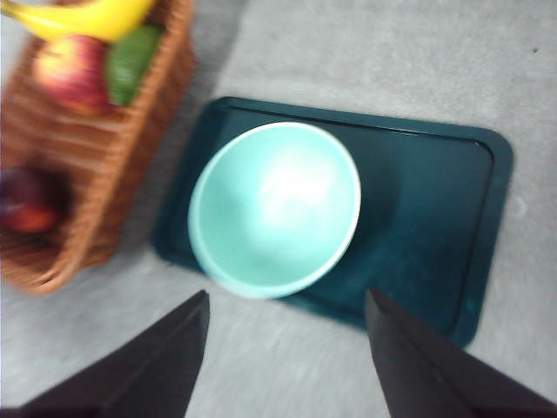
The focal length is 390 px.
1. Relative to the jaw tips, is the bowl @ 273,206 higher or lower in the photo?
The bowl @ 273,206 is higher in the photo.
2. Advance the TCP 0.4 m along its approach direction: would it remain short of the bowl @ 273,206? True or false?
false
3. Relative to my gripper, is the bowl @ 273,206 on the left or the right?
I'd say left.
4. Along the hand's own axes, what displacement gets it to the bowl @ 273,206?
Go 0.010 m left, 0.043 m down and 0.196 m forward.
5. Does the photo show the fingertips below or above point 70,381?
In the photo, the fingertips are above point 70,381.
